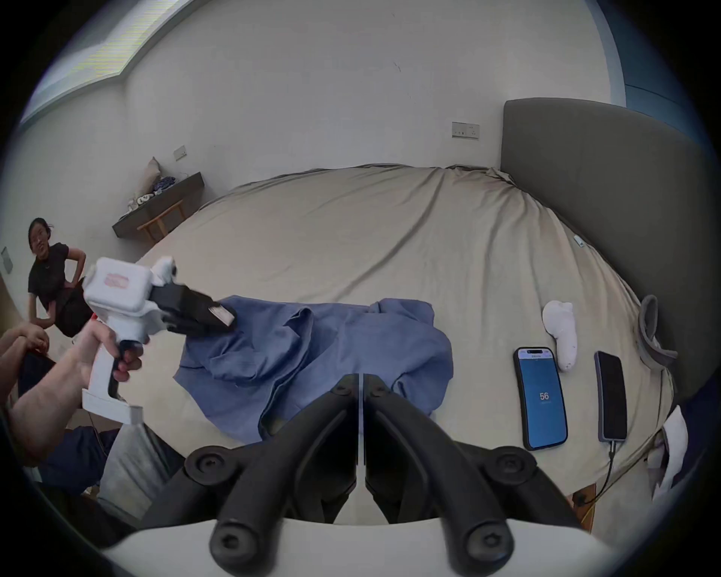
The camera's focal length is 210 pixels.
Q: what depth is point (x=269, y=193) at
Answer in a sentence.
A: Seen from the camera, point (x=269, y=193) lies at a depth of 101 centimetres.
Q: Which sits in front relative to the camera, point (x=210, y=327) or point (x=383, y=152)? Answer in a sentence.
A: Of point (x=210, y=327) and point (x=383, y=152), the one in front from the camera's view is point (x=210, y=327).
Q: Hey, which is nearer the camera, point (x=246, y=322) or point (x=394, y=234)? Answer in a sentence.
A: Weighing point (x=246, y=322) against point (x=394, y=234) for camera distance, the nearer is point (x=246, y=322).
